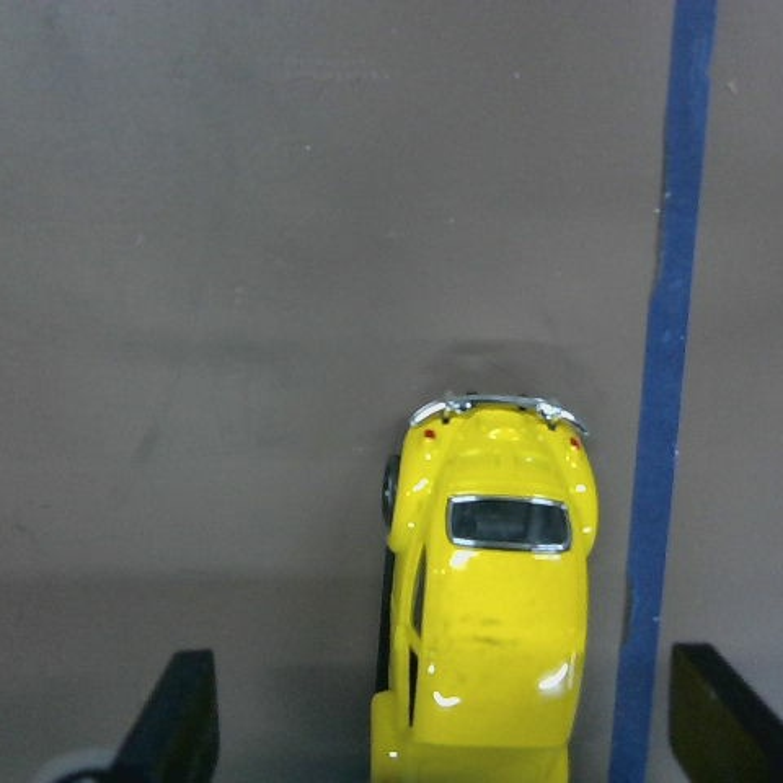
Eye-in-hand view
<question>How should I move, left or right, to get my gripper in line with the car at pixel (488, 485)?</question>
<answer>Right.</answer>
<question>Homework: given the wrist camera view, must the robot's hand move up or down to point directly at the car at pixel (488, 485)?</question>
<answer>Up.</answer>
